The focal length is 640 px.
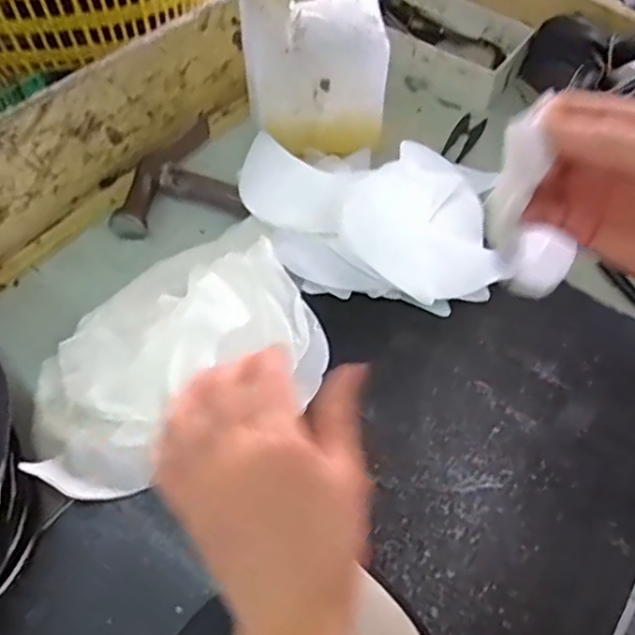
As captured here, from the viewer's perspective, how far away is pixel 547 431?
417mm

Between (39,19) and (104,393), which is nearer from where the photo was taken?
(104,393)

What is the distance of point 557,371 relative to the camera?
441 millimetres

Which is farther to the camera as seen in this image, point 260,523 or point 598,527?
point 598,527

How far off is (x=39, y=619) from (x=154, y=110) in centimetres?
40.6

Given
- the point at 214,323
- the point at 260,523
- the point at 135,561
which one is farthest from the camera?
the point at 214,323

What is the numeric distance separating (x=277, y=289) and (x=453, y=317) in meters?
0.13

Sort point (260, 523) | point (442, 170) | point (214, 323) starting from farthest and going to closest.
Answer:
point (442, 170) → point (214, 323) → point (260, 523)

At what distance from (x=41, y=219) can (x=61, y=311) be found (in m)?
0.09

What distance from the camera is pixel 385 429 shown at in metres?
0.42

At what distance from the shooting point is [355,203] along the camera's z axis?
0.51 metres

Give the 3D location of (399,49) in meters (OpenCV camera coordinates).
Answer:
(0.090, -0.283, 0.655)

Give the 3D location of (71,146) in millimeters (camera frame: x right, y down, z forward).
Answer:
(-193, -138, 531)

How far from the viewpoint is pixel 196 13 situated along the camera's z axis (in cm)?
55.0

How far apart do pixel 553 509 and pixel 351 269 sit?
0.22 meters

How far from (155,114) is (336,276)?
0.806 feet

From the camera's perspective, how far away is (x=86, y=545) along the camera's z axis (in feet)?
1.28

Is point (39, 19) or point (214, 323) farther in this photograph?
point (39, 19)

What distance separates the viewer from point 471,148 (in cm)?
63.7

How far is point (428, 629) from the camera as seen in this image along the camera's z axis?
13.99 inches

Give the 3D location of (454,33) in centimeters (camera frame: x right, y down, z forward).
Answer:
(15.9, -32.1, 69.5)

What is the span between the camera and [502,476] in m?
0.40

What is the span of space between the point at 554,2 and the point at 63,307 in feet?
1.82
